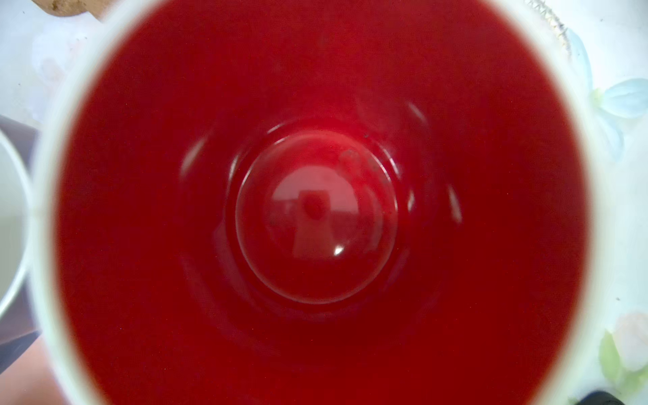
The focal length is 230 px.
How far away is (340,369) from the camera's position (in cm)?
9.0

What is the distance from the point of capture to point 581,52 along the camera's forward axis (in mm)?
198

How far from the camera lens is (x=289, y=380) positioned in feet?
0.281

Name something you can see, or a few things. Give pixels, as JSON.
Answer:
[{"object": "red-inside cup", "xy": [315, 210]}]

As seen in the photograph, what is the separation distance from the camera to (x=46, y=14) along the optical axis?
160mm

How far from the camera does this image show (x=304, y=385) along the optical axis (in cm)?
6.6

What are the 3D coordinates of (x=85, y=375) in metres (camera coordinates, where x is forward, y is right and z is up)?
(0.054, -0.056, -0.036)

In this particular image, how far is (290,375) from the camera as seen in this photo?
0.290ft

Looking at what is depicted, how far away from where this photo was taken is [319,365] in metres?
0.074

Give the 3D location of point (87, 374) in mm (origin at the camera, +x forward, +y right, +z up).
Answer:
(54, -56, -36)

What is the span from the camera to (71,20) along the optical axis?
16.1cm
